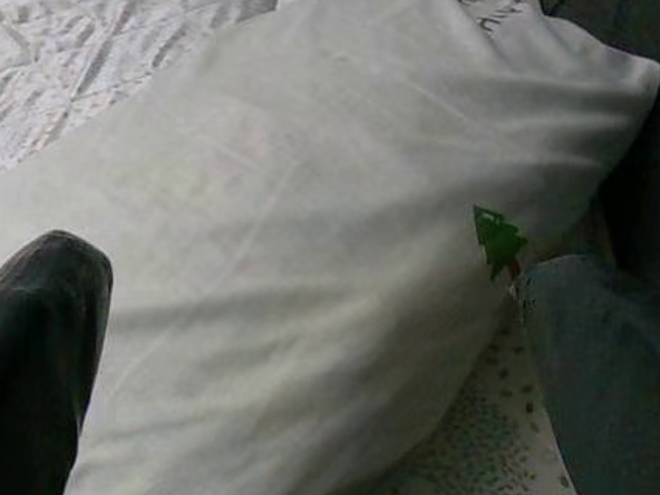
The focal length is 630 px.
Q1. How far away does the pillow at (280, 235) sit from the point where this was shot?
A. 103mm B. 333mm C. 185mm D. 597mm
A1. B. 333mm

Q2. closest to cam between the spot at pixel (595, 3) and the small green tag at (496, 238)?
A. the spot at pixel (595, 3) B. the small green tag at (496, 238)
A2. B. the small green tag at (496, 238)

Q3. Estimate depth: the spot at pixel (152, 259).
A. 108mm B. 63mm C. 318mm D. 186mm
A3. C. 318mm

